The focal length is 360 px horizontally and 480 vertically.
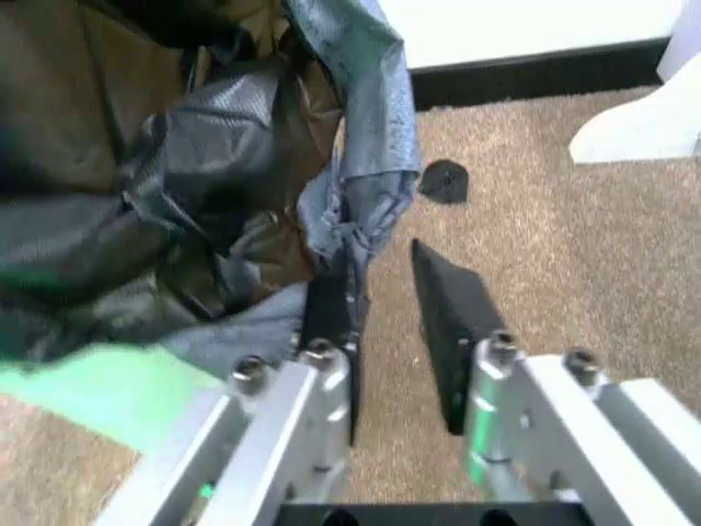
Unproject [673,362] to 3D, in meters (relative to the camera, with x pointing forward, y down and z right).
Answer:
(0.333, 0.070, 0.314)

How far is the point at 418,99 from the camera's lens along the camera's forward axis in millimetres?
525

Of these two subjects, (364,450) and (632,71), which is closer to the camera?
(364,450)

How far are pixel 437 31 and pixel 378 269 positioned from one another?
25.8 cm

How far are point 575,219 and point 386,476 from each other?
31.5 centimetres

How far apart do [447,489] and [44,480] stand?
389mm

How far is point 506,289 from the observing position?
15.24 inches

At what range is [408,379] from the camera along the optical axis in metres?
0.357

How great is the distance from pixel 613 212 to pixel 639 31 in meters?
0.210

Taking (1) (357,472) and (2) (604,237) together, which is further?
(2) (604,237)

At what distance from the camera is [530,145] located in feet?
1.571

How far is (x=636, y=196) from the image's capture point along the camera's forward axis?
1.380 feet

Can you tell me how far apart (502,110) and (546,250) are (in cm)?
19.3

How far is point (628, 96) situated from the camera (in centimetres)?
49.8

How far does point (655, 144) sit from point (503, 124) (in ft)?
0.585

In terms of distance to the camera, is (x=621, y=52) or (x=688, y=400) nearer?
(x=688, y=400)

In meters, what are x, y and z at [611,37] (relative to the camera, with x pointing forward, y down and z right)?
(0.475, -0.231, 0.364)

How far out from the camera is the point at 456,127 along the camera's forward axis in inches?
20.09

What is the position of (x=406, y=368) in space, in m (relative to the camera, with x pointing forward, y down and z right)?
(0.362, 0.080, 0.063)

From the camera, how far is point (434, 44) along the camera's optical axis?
19.02 inches

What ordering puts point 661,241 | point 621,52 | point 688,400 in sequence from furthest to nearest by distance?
point 621,52, point 661,241, point 688,400

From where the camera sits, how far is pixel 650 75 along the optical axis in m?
0.495

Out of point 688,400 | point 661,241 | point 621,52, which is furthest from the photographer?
point 621,52
